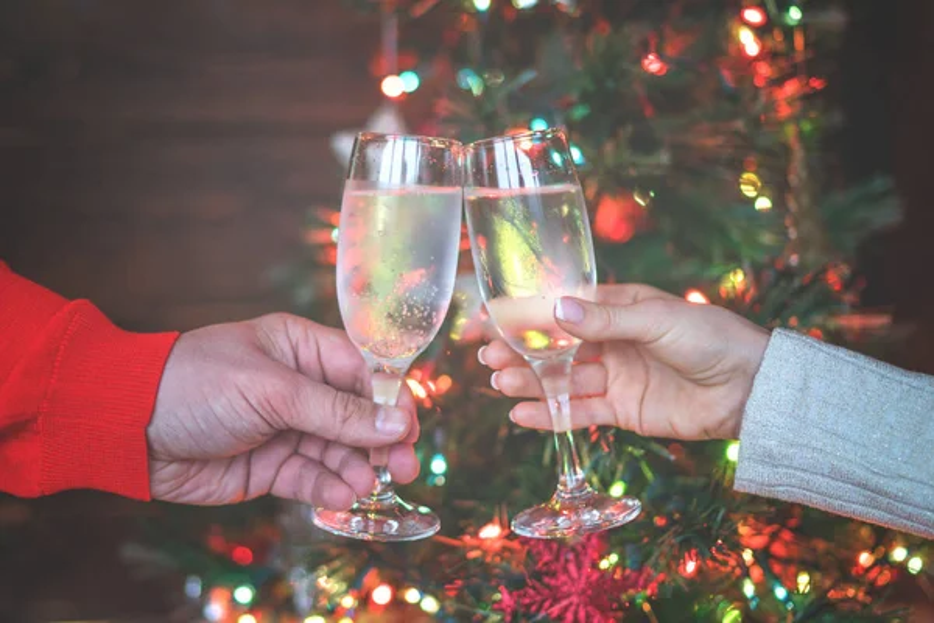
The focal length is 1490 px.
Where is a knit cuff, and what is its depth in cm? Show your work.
Location: (100, 407)
Edges: (89, 488), (112, 324)
Size in pixels = sqrt((112 - 89)**2 + (488 - 324)**2) = 166 px
Physical size ~ 8.4 cm
Distance = focal length * physical size / size in pixels = 1490 * 8.4 / 166 = 75.4 cm
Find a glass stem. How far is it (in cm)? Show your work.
Location: (562, 424)
Edges: (551, 360), (573, 496)
Size in pixels = sqrt((573 - 551)**2 + (496 - 360)**2) = 138 px
Physical size ~ 6.9 cm
Distance = focal length * physical size / size in pixels = 1490 * 6.9 / 138 = 74.5 cm
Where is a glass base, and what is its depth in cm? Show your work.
Location: (575, 516)
Edges: (512, 525), (640, 505)
Size in pixels = sqrt((640 - 512)**2 + (525 - 505)**2) = 130 px
Physical size ~ 6.3 cm
Distance = focal length * physical size / size in pixels = 1490 * 6.3 / 130 = 72.2 cm
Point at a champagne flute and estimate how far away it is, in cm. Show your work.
Location: (526, 295)
Edges: (511, 136), (576, 531)
Size in pixels = sqrt((576 - 511)**2 + (531 - 136)**2) = 400 px
Physical size ~ 19.5 cm
Distance = focal length * physical size / size in pixels = 1490 * 19.5 / 400 = 72.6 cm
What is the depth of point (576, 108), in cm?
92.3
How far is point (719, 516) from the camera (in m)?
0.79
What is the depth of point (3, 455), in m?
0.77
